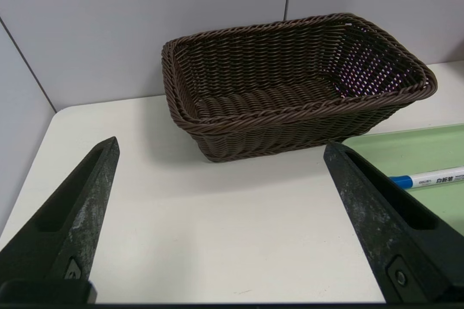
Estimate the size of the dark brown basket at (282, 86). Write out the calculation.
Physical size ≈ 29.6 cm
Opposite edges: (168, 103), (424, 65)
Size in pixels = sqrt((424 - 168)^2 + (103 - 65)^2) = 259 px
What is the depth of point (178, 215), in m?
0.327
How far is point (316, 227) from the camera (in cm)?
30.0
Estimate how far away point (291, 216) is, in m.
0.312
